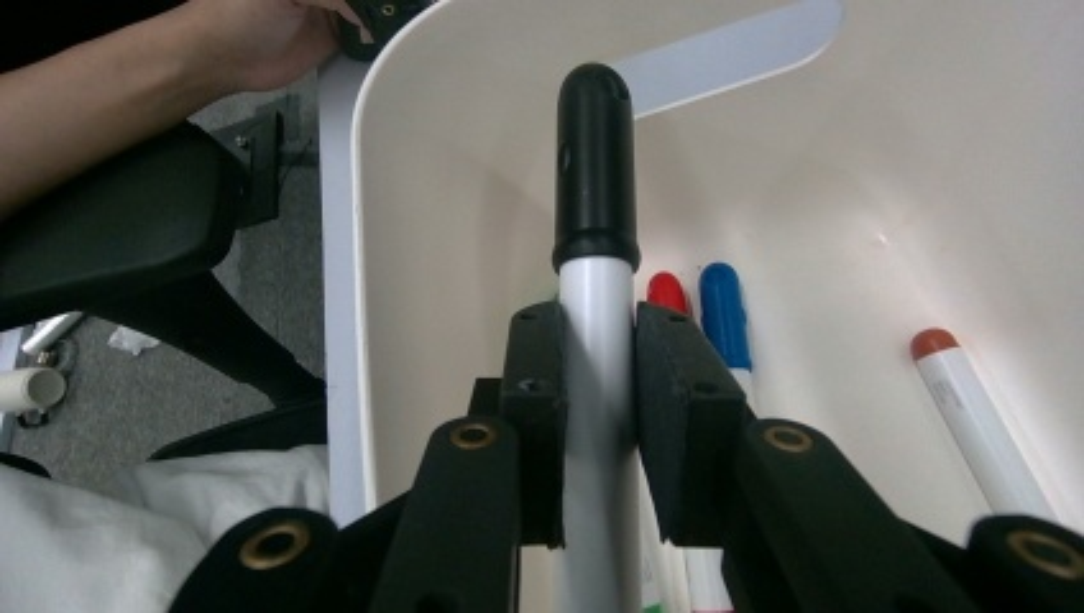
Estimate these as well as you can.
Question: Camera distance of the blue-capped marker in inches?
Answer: 8.6 inches

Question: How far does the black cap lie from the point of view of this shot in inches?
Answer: 4.3 inches

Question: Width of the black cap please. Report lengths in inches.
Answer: 0.6 inches

